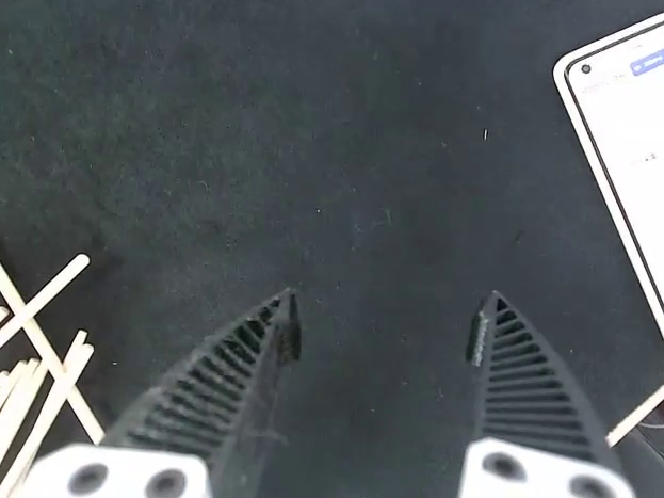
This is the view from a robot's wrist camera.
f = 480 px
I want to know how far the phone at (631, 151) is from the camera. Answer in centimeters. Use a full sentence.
Looking through the camera, the phone at (631, 151) is about 24.4 cm away.
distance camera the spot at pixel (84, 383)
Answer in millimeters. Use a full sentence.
From the lens, the spot at pixel (84, 383) is about 237 mm away.
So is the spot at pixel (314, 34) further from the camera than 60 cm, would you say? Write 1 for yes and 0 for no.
0
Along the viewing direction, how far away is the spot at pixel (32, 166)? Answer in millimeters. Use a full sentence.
The camera sees the spot at pixel (32, 166) at a depth of 234 mm.
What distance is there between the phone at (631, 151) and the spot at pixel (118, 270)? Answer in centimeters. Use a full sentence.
The vector from the phone at (631, 151) to the spot at pixel (118, 270) has a length of 26.1 cm.
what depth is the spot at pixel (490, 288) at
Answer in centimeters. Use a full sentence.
From the viewpoint of this photo, the spot at pixel (490, 288) is 24.5 cm away.
